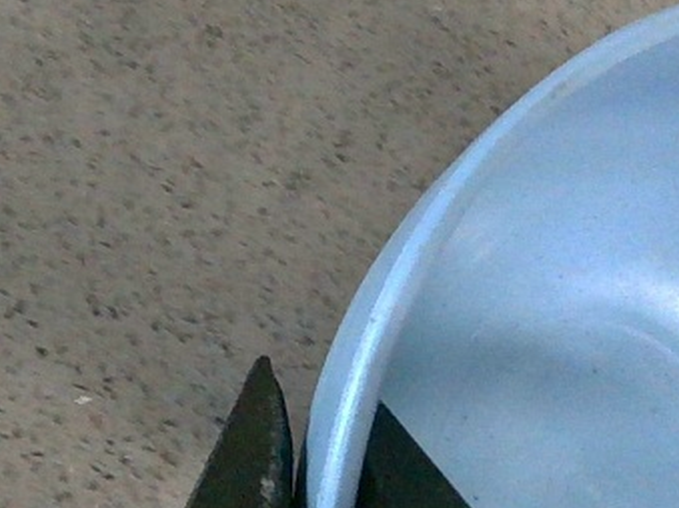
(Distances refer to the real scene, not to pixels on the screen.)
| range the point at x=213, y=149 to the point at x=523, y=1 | 4.3 inches |
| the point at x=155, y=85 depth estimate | 8.1 inches |
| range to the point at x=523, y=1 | 9.8 inches |
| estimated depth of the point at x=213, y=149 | 8.1 inches |
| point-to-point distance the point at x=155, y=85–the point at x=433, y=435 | 4.7 inches |
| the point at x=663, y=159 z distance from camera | 5.4 inches |
